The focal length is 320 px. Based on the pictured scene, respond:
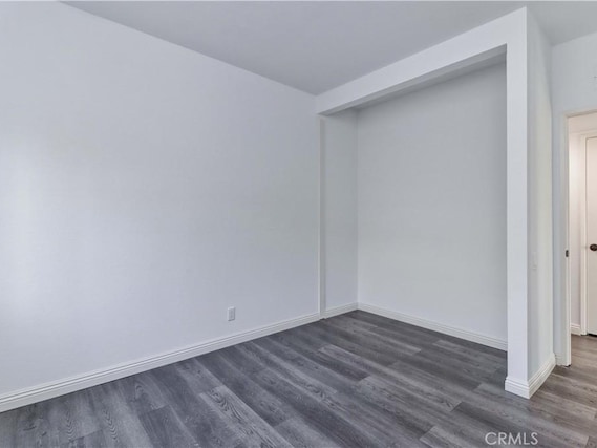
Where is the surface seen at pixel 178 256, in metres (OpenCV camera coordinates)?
(-1.07, 0.29, 2.92)

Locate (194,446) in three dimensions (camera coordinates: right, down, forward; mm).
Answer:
(-593, 1276, 1851)

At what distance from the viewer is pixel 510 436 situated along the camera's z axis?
1.82 m

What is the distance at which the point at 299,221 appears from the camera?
3.81 m

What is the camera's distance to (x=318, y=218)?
3977 mm

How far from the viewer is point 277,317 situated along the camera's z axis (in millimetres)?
3638

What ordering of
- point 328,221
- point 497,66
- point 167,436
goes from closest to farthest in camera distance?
point 167,436 < point 497,66 < point 328,221

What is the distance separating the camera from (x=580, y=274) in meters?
3.41

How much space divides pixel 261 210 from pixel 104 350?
1849 mm

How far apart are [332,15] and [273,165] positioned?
159 cm

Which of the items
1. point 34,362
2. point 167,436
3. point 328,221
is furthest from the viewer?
point 328,221

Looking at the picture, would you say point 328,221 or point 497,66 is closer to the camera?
point 497,66

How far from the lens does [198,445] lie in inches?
73.2

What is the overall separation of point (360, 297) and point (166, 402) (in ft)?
9.32

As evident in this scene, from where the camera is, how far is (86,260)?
2487 millimetres

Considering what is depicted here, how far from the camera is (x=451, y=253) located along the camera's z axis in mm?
3443

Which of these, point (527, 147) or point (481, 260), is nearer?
point (527, 147)

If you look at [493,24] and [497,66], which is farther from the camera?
[497,66]

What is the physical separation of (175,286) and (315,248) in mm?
1712

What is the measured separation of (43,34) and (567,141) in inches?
166

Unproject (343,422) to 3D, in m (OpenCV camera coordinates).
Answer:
(0.29, 1.27, 2.02)

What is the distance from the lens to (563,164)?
2.65 metres

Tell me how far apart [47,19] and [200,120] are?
1.22m
